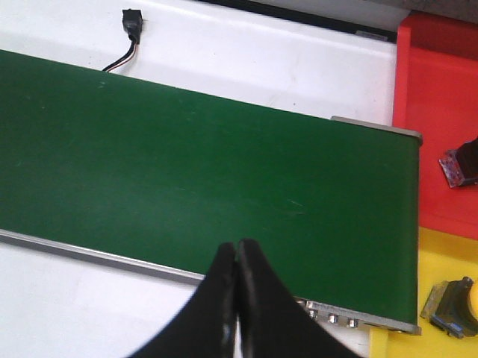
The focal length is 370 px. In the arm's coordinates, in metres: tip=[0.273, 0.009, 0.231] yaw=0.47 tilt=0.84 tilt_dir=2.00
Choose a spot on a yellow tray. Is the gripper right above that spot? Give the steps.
Yellow tray: pixel (449, 256)
Where the gripper would land: (236, 321)
Gap right in the picture ≈ 0.195 m
Gap up in the picture ≈ 0.059 m
Picture right, in the arm's axes = (cos(yaw), sin(yaw)) = (cos(0.47), sin(0.47)) = (0.892, 0.453)
Picture up, in the arm's axes = (-sin(yaw), cos(yaw)) = (-0.453, 0.892)
Move = gap right * picture right + gap up * picture up = 0.195 * (0.892, 0.453) + 0.059 * (-0.453, 0.892) = (0.147, 0.141) m
Goal = tip + move = (0.273, 0.009) + (0.147, 0.141) = (0.420, 0.150) m
Distance to move = sqrt(0.147^2 + 0.141^2) = 0.204 m
Lined up (within 0.02 m)? 0.204 >= 0.02, so no
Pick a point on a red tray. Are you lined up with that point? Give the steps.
Red tray: pixel (437, 48)
Where the gripper would land: (236, 321)
Gap right in the picture ≈ 0.238 m
Gap up in the picture ≈ 0.299 m
Picture right, in the arm's axes = (cos(yaw), sin(yaw)) = (cos(0.47), sin(0.47)) = (0.892, 0.453)
Picture up, in the arm's axes = (-sin(yaw), cos(yaw)) = (-0.453, 0.892)
Move = gap right * picture right + gap up * picture up = 0.238 * (0.892, 0.453) + 0.299 * (-0.453, 0.892) = (0.077, 0.375) m
Goal = tip + move = (0.273, 0.009) + (0.077, 0.375) = (0.350, 0.384) m
Distance to move = sqrt(0.077^2 + 0.375^2) = 0.383 m
Lined up (within 0.02 m)? 0.383 >= 0.02, so no
